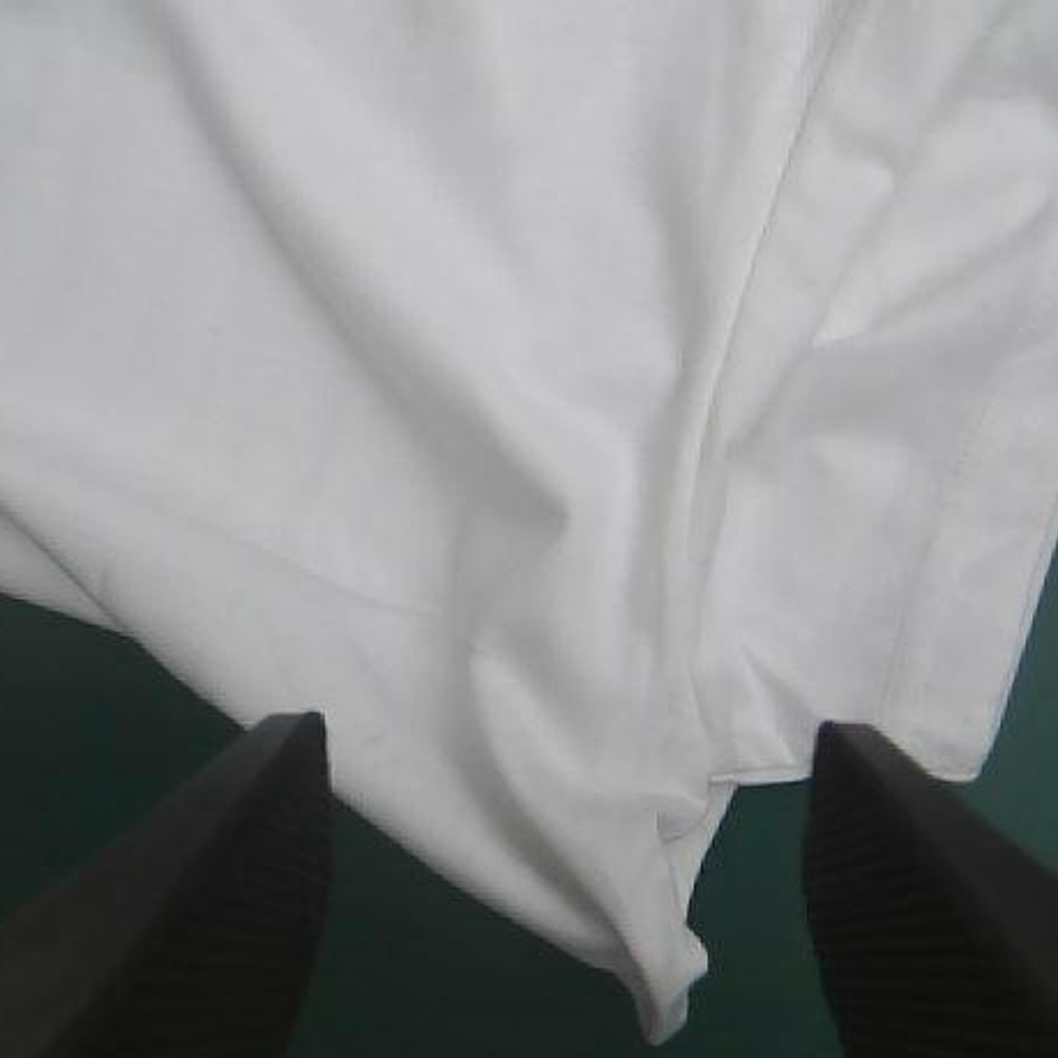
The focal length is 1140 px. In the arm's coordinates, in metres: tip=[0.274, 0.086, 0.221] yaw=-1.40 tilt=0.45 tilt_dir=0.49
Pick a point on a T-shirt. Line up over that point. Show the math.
T-shirt: pixel (510, 413)
Going straight down, the gripper lands at: (644, 684)
Error right in the image ≈ -0.031 m
Error up in the image ≈ 0.060 m
Image right, in the arm's axes = (cos(yaw), sin(yaw)) = (cos(-1.40), sin(-1.40)) = (0.170, -0.985)
Image up, in the arm's axes = (-sin(yaw), cos(yaw)) = (0.985, 0.170)
Move = error right × image right + error up × image up = -0.031 × (0.170, -0.985) + 0.060 × (0.985, 0.170) = (0.054, 0.041) m
Goal = tip + move = (0.274, 0.086) + (0.054, 0.041) = (0.328, 0.127) m
Length of the move = √(0.054² + 0.041²) = 0.068 m
Lined up before moving (within 0.02 m)? 0.068 ≥ 0.02, so no
